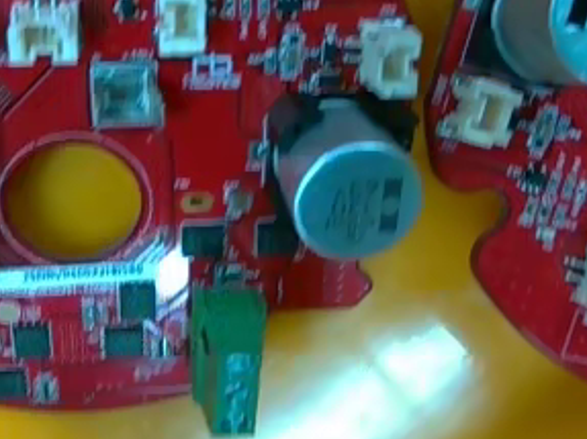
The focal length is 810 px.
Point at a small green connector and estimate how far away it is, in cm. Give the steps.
Location: (226, 333)
Opposite edges: (228, 288), (228, 435)
Apparent size = 435 − 288 = 147 px
Actual size ≈ 2.0 cm
Depth = focal length × actual size / apparent size = 810 × 2.0 / 147 = 11.0 cm
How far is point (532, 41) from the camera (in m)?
0.10
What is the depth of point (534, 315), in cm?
11.5
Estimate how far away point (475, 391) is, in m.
0.13
